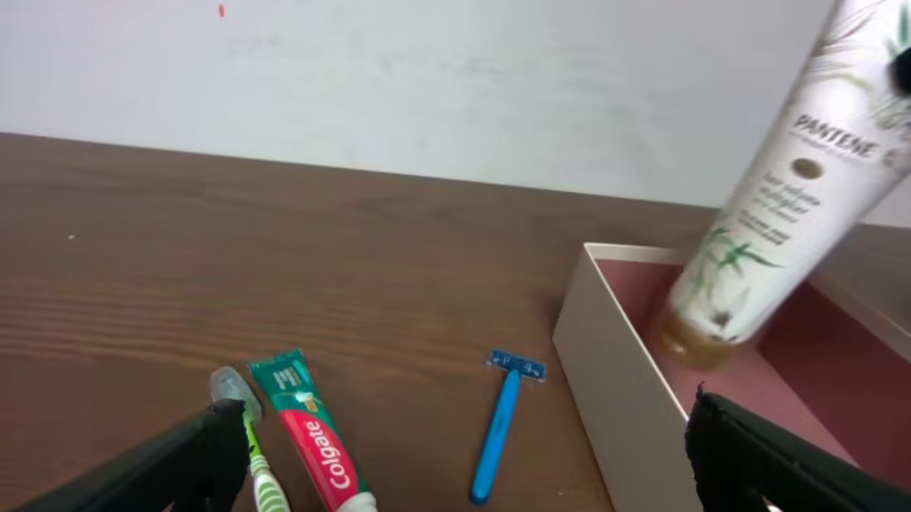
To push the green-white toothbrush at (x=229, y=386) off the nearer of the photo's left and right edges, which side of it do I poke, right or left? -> Right.
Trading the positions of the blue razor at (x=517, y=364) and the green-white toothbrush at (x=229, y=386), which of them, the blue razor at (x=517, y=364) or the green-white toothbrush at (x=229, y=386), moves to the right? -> The green-white toothbrush.
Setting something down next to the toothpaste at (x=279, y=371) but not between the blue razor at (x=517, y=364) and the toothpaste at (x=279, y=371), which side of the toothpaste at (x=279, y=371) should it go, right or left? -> Left.
